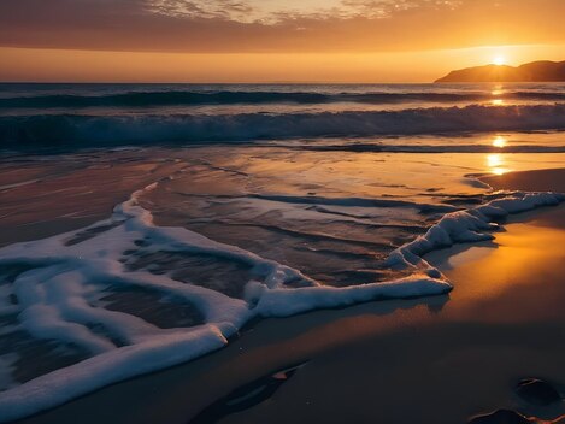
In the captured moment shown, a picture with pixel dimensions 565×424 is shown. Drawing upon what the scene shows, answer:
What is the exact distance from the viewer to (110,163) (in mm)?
10383

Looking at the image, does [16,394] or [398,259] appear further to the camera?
[398,259]

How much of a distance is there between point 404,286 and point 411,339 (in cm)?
62

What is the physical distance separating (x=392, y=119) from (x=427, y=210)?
46.4ft

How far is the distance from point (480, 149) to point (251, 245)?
802 cm

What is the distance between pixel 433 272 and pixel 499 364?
120 centimetres

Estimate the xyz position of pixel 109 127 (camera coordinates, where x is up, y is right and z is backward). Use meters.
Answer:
(2.71, -5.51, -17.35)

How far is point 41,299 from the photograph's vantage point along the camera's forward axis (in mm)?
3379

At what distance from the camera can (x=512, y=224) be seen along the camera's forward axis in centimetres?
478

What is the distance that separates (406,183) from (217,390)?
504cm

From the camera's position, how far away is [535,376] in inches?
85.6

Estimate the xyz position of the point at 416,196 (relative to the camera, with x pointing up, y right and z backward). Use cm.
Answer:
(17, 150, -588)

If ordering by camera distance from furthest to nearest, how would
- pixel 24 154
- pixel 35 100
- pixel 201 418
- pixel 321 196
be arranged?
1. pixel 35 100
2. pixel 24 154
3. pixel 321 196
4. pixel 201 418

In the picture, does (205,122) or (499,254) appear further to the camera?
(205,122)

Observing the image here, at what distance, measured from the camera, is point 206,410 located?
213cm

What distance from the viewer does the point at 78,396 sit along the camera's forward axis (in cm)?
230

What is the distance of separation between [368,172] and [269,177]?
4.88 ft

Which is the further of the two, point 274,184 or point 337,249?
point 274,184

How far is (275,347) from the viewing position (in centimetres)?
265

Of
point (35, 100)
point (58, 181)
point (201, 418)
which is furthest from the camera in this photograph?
point (35, 100)

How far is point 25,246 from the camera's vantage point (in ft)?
14.7

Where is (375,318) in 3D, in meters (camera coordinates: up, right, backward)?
(-0.59, 0.51, -2.89)

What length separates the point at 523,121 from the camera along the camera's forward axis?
724 inches
